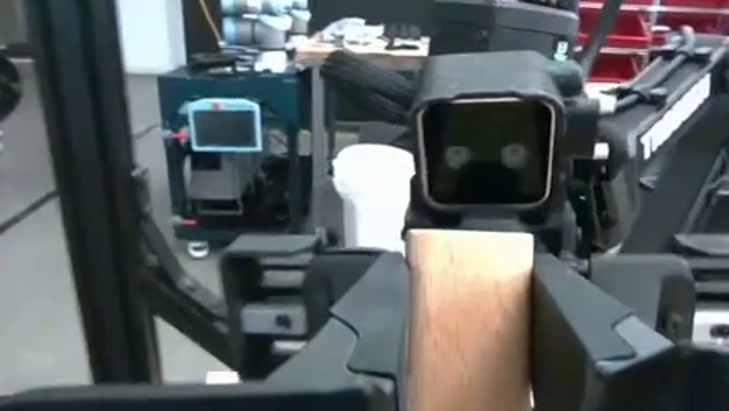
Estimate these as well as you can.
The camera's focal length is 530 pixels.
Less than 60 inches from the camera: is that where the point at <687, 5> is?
no
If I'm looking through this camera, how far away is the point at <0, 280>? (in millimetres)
2382 millimetres
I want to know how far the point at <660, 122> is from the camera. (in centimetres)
34 centimetres
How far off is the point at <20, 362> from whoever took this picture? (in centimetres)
189 centimetres
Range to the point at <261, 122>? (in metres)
2.28 metres
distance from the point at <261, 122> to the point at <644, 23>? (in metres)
3.02 metres
